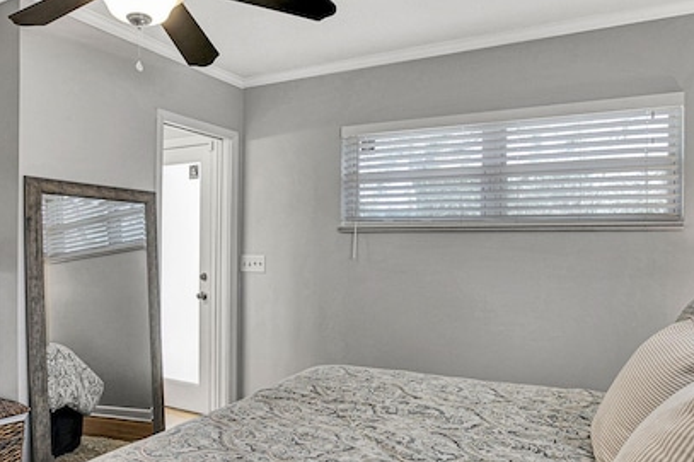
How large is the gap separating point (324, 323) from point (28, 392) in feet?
5.56

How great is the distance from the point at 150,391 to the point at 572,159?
2.72 meters

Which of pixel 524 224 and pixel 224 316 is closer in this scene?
pixel 524 224

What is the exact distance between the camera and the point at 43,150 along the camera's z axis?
2603mm

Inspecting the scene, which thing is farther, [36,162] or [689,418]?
[36,162]

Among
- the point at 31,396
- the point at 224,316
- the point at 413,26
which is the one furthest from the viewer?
the point at 224,316

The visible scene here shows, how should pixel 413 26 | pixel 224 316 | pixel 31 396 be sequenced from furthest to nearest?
pixel 224 316, pixel 413 26, pixel 31 396

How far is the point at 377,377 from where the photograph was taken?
7.34ft

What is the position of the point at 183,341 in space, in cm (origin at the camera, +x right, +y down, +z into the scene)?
(-125, 85, 403)

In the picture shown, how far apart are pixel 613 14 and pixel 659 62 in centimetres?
34

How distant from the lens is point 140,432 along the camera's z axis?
121 inches

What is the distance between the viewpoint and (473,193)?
10.1ft

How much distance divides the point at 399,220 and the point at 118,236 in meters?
1.64

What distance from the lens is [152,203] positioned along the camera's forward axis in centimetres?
316

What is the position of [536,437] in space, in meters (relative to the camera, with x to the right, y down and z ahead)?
(0.55, 0.60, 1.52)

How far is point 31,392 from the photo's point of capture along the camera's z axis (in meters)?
2.51

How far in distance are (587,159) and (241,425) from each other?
2.21m

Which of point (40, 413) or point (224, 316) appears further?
point (224, 316)

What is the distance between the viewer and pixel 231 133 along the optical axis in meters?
3.79

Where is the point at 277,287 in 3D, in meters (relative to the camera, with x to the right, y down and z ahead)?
(-0.49, 0.40, 3.69)

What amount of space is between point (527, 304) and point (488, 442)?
156cm

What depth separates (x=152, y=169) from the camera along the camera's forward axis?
319cm

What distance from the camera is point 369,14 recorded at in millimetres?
2818
